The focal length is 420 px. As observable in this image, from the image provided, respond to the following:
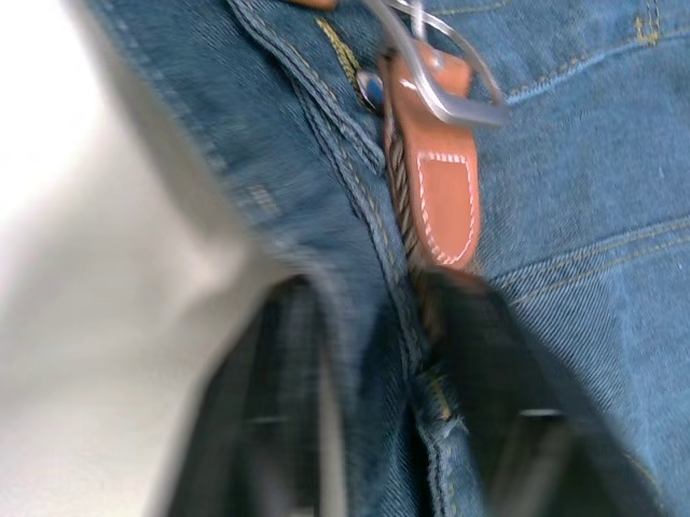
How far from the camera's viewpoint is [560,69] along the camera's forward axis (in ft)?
0.403

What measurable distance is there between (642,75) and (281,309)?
0.139 meters

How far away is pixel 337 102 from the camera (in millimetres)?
96

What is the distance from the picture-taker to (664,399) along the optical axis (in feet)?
0.395

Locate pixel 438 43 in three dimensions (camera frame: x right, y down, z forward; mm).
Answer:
(24, -55, 110)

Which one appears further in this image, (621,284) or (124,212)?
(621,284)

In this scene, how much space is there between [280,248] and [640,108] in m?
0.126

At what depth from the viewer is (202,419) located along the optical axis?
63 millimetres

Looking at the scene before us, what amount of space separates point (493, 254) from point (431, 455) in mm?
51

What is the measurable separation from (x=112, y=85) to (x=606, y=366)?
0.141 metres

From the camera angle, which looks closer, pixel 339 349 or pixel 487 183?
pixel 339 349

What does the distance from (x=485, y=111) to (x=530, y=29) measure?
0.041 metres

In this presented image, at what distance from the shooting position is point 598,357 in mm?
112

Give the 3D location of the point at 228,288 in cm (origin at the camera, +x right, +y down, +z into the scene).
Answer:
(-2.6, 0.7, 9.5)

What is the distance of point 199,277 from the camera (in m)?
0.095

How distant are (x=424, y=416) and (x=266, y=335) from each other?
0.134ft

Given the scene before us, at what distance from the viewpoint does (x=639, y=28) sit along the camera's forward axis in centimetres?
13.6

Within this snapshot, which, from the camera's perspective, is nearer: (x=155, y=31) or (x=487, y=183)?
(x=155, y=31)

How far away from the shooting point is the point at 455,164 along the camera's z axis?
0.100 meters

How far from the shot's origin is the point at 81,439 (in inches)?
3.44

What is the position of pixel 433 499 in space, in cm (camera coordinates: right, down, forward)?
(1.9, 5.2, 9.0)
